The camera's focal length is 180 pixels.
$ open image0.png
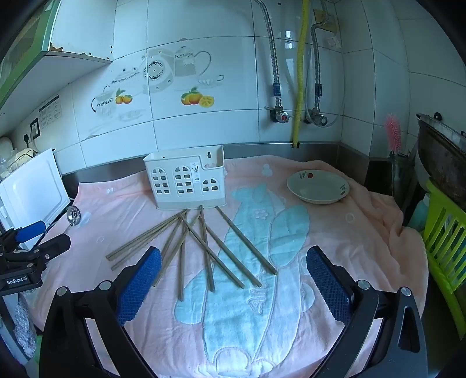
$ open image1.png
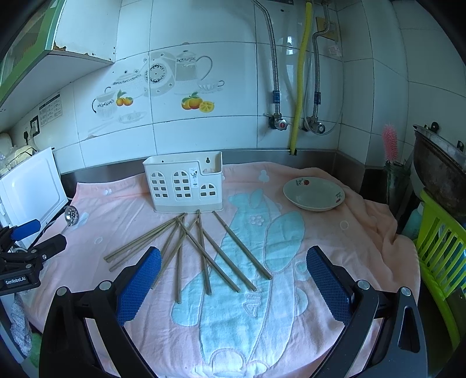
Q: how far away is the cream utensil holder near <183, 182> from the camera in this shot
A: The depth is 41.1 cm.
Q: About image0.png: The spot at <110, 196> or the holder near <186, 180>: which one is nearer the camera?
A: The holder near <186, 180> is nearer the lens.
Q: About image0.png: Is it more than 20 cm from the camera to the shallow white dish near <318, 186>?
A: Yes.
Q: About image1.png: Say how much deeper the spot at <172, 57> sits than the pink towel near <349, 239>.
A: 5.4 cm behind.
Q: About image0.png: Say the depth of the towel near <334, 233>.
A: Roughly 33.3 cm from the viewpoint.
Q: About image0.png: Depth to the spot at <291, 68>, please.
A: Estimated at 42.9 cm.
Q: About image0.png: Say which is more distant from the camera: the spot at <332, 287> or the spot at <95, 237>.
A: Farther: the spot at <95, 237>
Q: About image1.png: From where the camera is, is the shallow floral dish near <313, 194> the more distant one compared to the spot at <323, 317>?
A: Yes.
